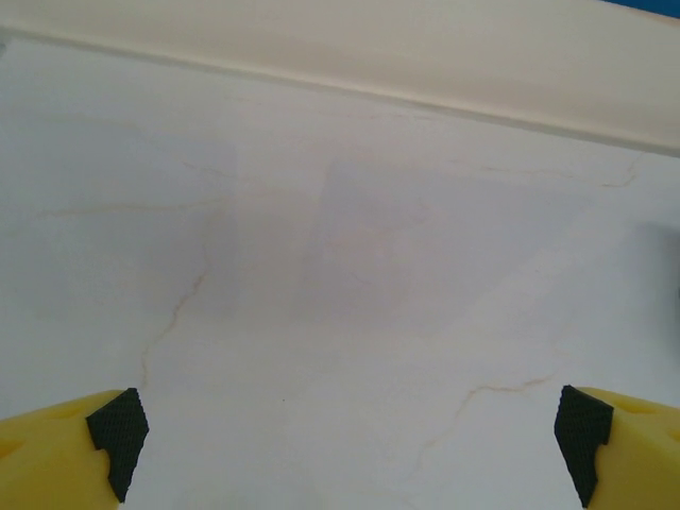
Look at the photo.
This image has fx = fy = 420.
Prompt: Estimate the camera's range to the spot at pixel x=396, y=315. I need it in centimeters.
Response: 31.6 cm.

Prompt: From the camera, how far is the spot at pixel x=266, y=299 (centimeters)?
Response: 30.1 cm.

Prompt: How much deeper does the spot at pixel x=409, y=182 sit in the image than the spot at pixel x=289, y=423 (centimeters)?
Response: 12.8 cm.

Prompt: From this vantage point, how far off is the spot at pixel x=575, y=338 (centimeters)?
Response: 33.9 cm.

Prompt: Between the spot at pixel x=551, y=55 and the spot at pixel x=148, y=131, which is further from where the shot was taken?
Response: The spot at pixel x=551, y=55.

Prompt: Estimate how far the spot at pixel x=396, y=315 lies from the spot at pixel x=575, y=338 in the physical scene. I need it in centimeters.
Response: 15.3 cm.

